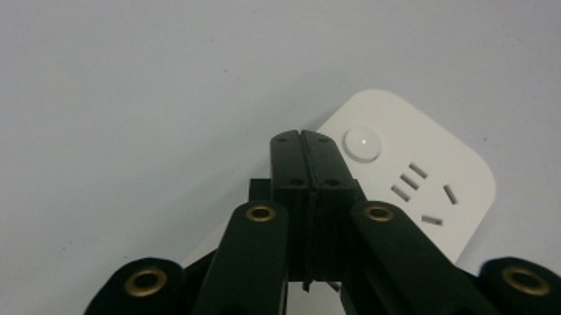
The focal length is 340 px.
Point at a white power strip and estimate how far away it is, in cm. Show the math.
Location: (420, 171)
Endpoints: (337, 112), (481, 219)
Apparent span = sqrt((481 - 337)**2 + (219 - 112)**2) = 179 px
Real span ~ 6.6 cm
Distance = focal length * real span / apparent span = 340 * 6.6 / 179 = 12.5 cm
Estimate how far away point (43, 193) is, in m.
0.143
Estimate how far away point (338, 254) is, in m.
0.084
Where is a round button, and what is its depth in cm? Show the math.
Location: (362, 140)
Endpoints: (344, 144), (381, 144)
Apparent span = 381 - 344 = 37 px
Real span ~ 1.4 cm
Distance = focal length * real span / apparent span = 340 * 1.4 / 37 = 12.9 cm
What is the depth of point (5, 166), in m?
0.147
